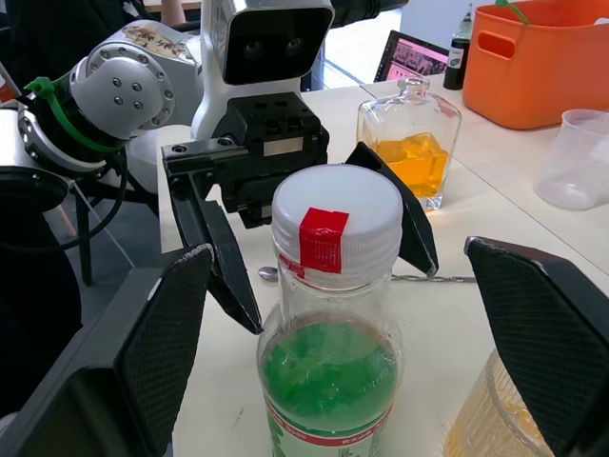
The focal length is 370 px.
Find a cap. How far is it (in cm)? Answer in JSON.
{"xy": [324, 237], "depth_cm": 8.5}
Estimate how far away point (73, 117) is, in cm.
24.5
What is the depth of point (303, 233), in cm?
8.6
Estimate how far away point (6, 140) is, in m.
0.258
